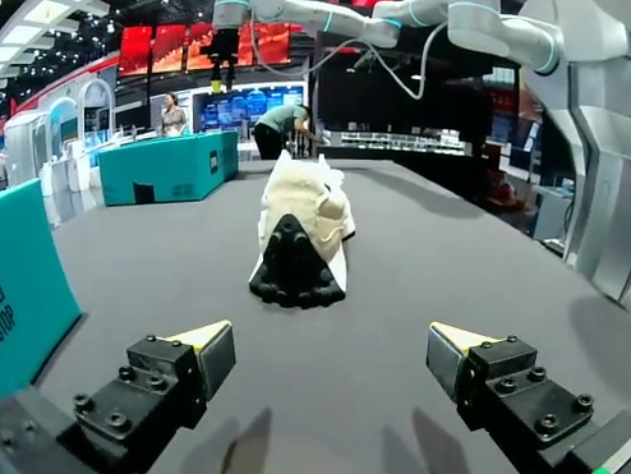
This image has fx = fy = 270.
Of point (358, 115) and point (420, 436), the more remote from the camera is point (358, 115).
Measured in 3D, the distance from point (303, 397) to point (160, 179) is 56.0 centimetres.
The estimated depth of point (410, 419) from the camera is 12.6 centimetres.
